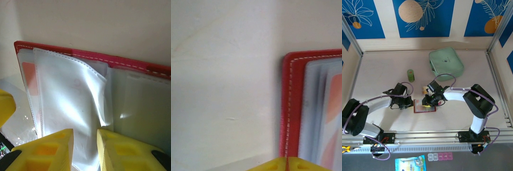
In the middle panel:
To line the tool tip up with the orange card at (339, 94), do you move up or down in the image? up
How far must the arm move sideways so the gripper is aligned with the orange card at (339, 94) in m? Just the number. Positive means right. +0.032
